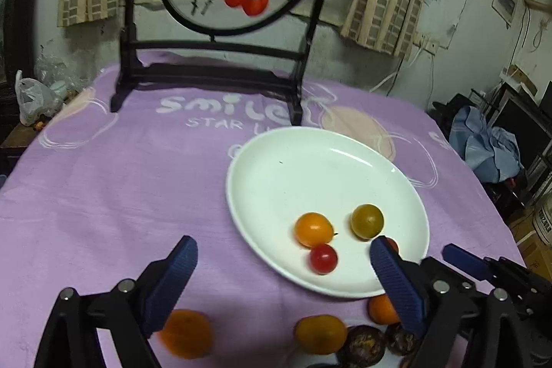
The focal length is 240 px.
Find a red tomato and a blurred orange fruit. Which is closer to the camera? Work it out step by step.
Red tomato: pixel (323, 259), depth ≈ 19.7 cm
Blurred orange fruit: pixel (187, 338), depth ≈ 12.5 cm
Depths: 12.5 < 19.7
Closer to the camera: blurred orange fruit
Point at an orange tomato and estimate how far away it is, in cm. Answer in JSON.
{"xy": [314, 230], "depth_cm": 21.5}
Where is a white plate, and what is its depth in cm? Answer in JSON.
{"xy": [283, 158], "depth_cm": 32.4}
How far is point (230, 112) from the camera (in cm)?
37.8
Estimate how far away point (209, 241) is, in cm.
21.8
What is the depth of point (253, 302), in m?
0.184
